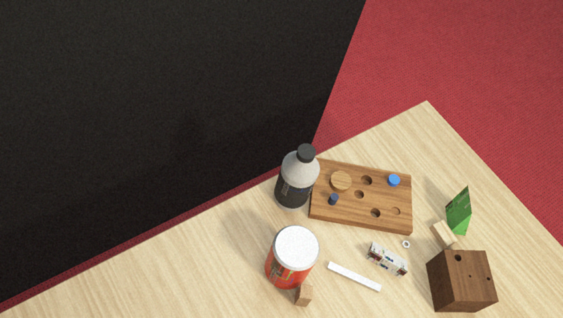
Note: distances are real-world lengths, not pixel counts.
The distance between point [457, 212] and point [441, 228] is 4.1 cm.
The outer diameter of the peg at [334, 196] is 1.6 cm.
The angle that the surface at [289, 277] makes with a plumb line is 0 deg.
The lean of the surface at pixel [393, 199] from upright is 90 deg.
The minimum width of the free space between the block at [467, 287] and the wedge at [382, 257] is 3.4 cm.
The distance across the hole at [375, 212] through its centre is 1.9 cm.
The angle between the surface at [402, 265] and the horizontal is 42 deg.
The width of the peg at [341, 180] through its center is 4.0 cm.
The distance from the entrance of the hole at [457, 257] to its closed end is 1.4 cm.
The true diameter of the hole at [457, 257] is 1.2 cm.
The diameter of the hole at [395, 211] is 1.8 cm.
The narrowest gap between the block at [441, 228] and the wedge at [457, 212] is 0.4 cm.
